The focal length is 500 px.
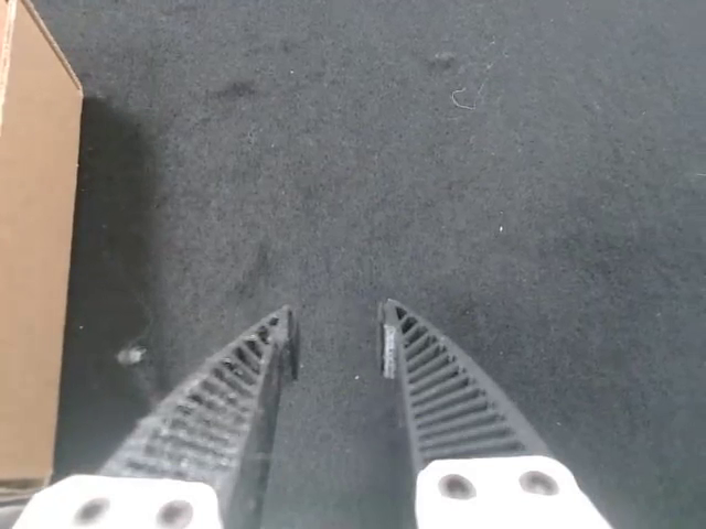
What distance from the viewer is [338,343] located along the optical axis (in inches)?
6.49

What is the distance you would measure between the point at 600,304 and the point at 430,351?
0.09 m

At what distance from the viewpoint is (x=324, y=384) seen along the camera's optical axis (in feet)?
0.53

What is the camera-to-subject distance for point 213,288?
17.1 centimetres

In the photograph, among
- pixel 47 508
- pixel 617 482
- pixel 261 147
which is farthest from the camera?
pixel 261 147

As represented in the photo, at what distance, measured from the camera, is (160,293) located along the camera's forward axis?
0.17m

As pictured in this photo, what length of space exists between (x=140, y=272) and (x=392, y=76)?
12.5cm

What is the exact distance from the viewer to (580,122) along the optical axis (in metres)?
0.20

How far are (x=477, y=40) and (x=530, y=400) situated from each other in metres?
0.15

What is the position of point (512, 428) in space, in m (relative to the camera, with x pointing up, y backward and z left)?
(-0.031, -0.092, -0.030)

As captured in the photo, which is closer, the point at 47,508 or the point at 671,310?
the point at 47,508

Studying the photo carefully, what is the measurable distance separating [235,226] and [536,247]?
0.11 m

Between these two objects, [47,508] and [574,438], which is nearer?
[47,508]

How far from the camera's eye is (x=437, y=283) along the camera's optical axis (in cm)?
17.3

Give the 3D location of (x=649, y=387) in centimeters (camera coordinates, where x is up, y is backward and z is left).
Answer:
(-4.1, -16.1, -9.7)

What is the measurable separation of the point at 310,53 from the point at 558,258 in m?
0.13

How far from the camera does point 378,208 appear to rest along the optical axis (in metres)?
0.18

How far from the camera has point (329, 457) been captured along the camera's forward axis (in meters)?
0.15

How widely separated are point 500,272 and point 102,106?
0.542 ft

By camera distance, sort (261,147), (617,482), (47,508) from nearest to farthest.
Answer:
(47,508) < (617,482) < (261,147)

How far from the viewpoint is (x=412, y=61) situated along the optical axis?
21.1 cm

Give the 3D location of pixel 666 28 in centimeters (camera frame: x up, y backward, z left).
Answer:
(10.1, -21.9, -14.1)
